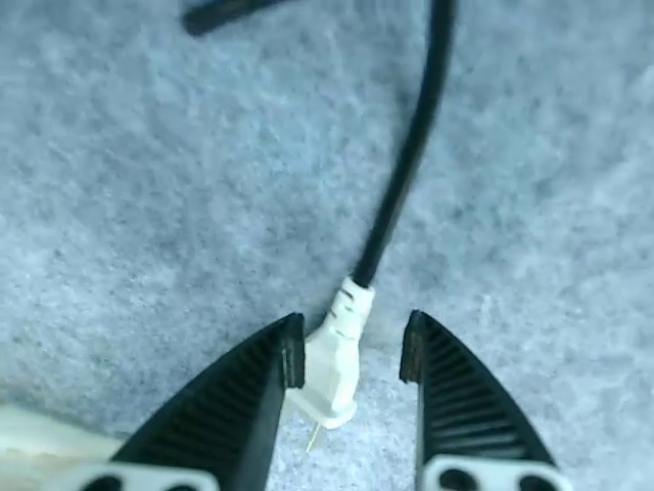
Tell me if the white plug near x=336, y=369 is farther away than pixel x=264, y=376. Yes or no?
yes
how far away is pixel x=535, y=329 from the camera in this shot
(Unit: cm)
approx. 12.9 cm
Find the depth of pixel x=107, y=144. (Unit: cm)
approx. 11.3 cm
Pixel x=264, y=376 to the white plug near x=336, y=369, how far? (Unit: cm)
approx. 3.9 cm
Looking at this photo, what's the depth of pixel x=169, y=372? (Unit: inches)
approx. 5.8 in
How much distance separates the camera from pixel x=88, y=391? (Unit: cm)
approx. 15.2 cm
